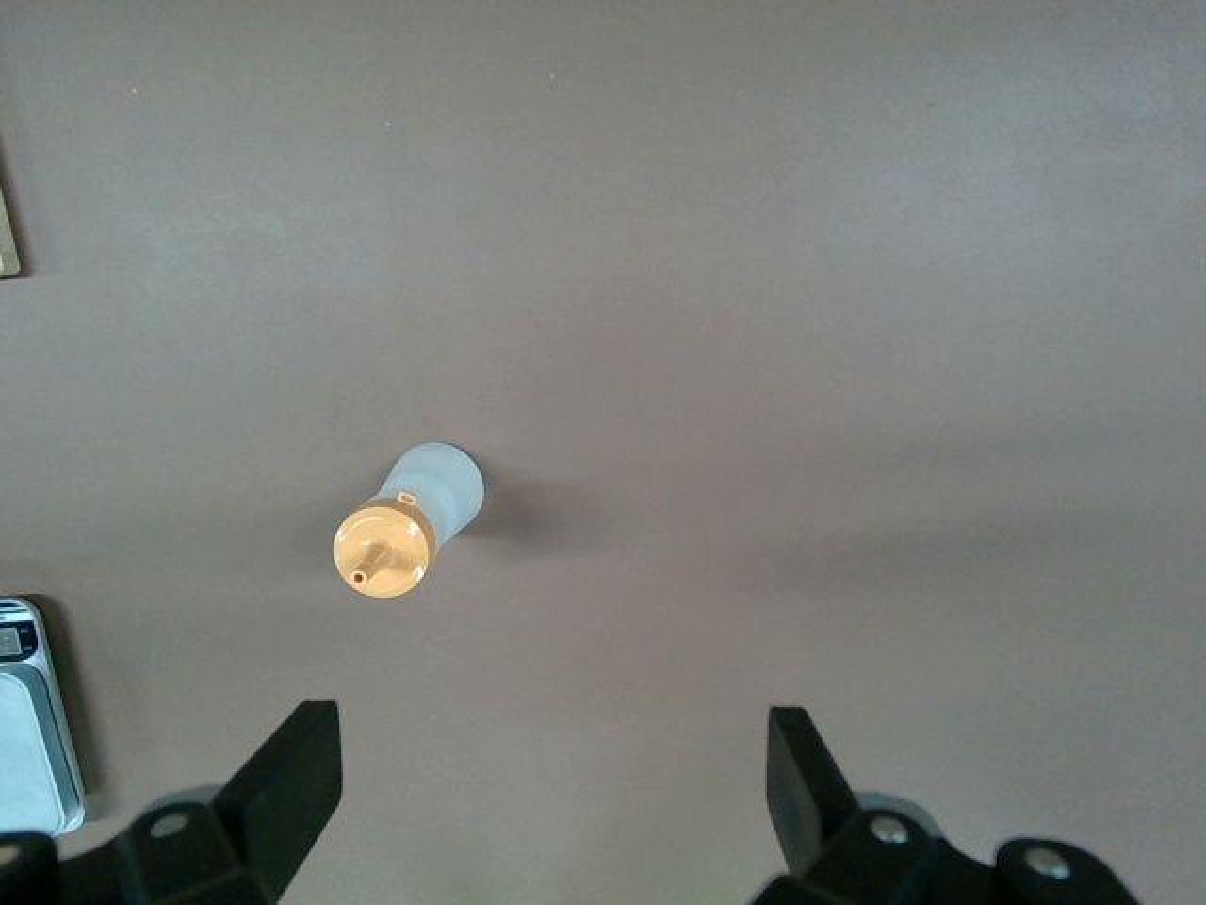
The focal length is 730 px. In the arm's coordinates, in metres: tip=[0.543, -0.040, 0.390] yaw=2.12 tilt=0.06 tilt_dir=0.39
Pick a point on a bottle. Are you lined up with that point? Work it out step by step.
Bottle: at (406, 525)
Where the gripper would land: (592, 446)
Offset right in the image: about -0.099 m
Offset up in the image: about -0.017 m
Image right, in the arm's axes = (cos(yaw), sin(yaw)) = (cos(2.12), sin(2.12)) = (-0.522, 0.853)
Image up, in the arm's axes = (-sin(yaw), cos(yaw)) = (-0.853, -0.522)
Move = offset right * image right + offset up * image up = -0.099 * (-0.522, 0.853) + (-0.017) * (-0.853, -0.522) = (0.066, -0.076) m
Goal = tip + move = (0.543, -0.040) + (0.066, -0.076) = (0.609, -0.116) m
Length of the move = sqrt(0.066^2 + (-0.076)^2) = 0.101 m
Lined up (within 0.02 m)? 0.101 >= 0.02, so no
